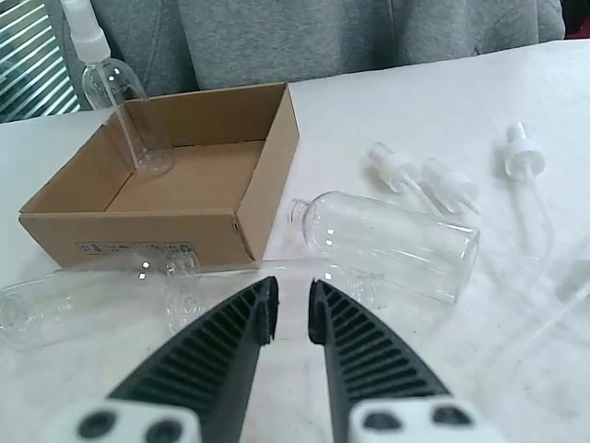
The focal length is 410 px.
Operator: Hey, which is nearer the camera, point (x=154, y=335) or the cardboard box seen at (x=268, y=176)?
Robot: point (x=154, y=335)
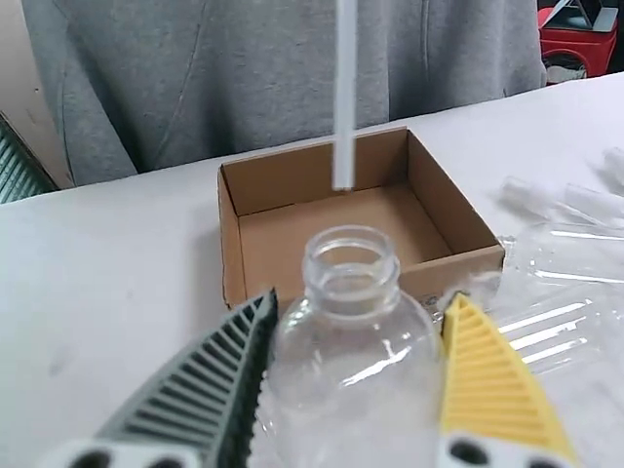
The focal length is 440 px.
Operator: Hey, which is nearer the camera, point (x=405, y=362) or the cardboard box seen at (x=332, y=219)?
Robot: point (x=405, y=362)
